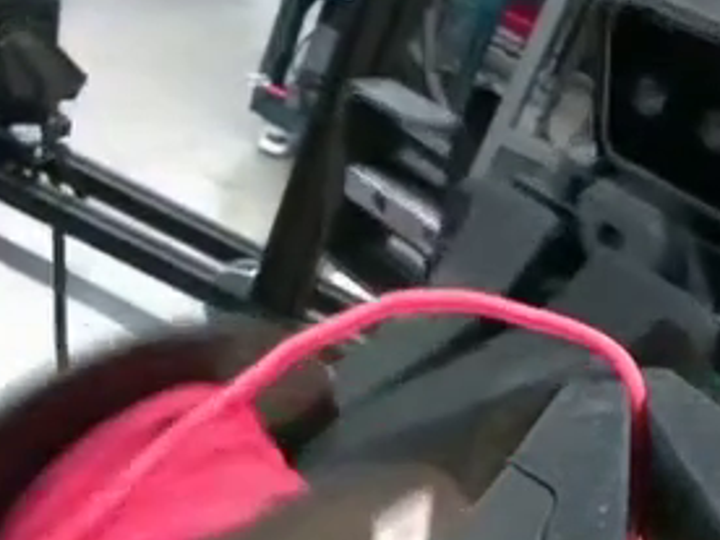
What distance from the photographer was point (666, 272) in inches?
6.57

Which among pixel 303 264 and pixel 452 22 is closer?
pixel 303 264

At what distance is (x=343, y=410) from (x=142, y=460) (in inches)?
1.74

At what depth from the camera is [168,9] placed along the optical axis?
345.7 centimetres

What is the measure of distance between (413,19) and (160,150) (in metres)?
2.045

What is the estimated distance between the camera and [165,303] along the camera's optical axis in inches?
75.06

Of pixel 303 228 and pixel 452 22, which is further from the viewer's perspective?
pixel 452 22

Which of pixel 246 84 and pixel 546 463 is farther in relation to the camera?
pixel 246 84

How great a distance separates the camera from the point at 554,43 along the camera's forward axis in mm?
2335

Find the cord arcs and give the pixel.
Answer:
(455, 301)

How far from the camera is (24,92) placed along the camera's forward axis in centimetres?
64.0

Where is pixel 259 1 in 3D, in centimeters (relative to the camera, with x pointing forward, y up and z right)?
(393.5, 120.0, -42.4)

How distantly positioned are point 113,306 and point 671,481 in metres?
1.856

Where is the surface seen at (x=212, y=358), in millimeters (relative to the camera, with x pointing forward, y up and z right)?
(118, -12, -18)

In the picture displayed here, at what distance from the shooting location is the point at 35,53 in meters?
0.627

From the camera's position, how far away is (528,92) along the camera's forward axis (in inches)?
94.72

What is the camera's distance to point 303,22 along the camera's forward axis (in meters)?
2.576

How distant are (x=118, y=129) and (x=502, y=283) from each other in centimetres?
246.0
